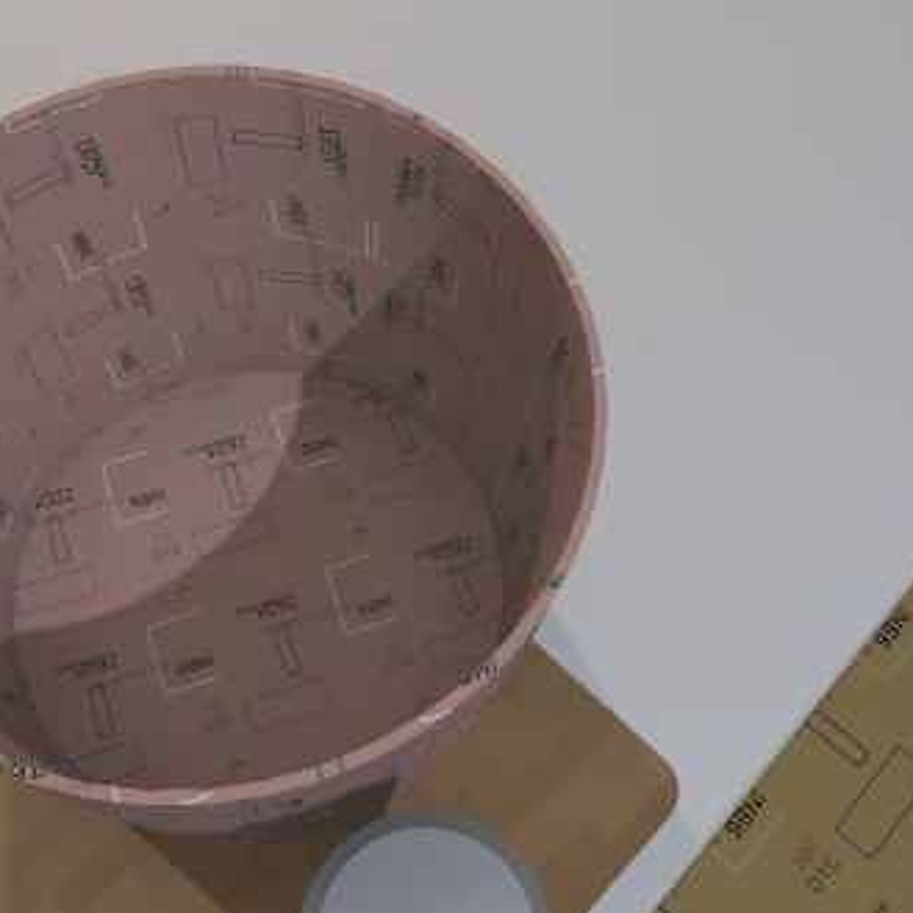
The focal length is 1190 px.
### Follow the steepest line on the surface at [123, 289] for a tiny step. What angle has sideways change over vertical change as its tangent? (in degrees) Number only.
3

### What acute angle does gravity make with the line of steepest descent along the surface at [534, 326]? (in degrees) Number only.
2

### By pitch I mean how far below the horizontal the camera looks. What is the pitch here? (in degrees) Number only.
65

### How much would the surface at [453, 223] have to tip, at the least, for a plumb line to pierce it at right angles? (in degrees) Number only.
88

